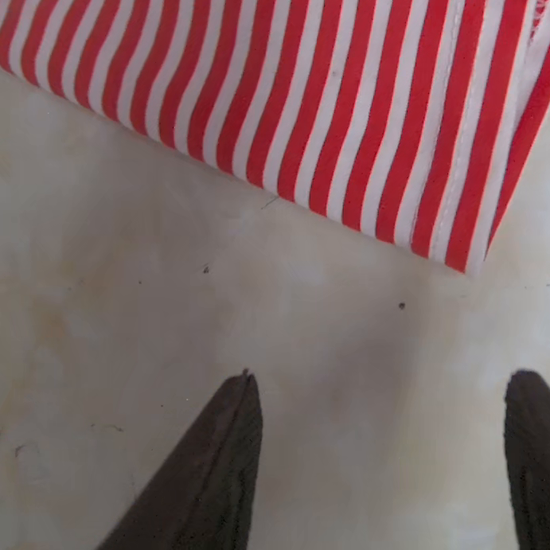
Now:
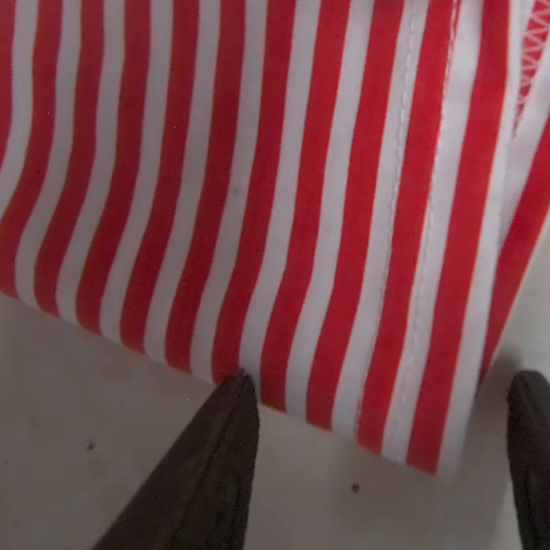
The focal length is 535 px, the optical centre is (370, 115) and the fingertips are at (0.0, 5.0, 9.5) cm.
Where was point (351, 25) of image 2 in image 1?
out of view
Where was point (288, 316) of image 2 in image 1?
[367, 159]
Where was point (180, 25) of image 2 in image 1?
out of view
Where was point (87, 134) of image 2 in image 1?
[232, 26]
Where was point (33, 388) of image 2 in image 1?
[167, 223]
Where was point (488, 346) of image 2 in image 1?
[506, 179]
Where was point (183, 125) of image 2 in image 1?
[298, 27]
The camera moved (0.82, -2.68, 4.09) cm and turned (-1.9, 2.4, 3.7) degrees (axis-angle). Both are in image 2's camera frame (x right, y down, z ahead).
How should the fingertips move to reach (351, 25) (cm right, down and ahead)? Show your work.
In image 1: out of view, so can't triangulate
Estimated depth: about 9.0 cm
Right of the camera = (x - centre x) * depth / focal length = (351 - 370) * 9.0 / 535 = -0.3 cm
Down from the camera = (y - centre y) * depth / focal length = (25 - 115) * 9.0 / 535 = -1.5 cm
Offset = (right, down, depth) - fingertips = (-0.3, -1.5, 9.0) - (0.0, 5.0, 9.5) = (-0.3, -6.5, -0.5) cm
Between the fingers? no
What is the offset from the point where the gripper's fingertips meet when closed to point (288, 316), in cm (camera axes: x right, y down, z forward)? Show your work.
In image 1: (367, 159)
Lens distortion: small
Corrected for the turn = (367, 159) rotated by (1.9, -2.4, -3.7) degrees = (347, 142)
Disparity in y = 142 - 316 = -174 px
Pixels from centre = 142 - 115 = 27 px
Depth = (focal length * move down - pixels from centre * move ahead) / disparity = (535 * (-2.68) - 27 * 4.09) / (-174) = (-1433.8 - 110.43) / (-174) = -1544.23 / (-174) = 8.9 cm
Right of the camera: about -1.4 cm
Down from the camera: about 3.1 cm
Offset = (right, down, depth) - fingertips = (-1.4, 3.1, 8.9) - (0.0, 5.0, 9.5) = (-1.4, -1.9, -0.6) cm
Between the fingers? no
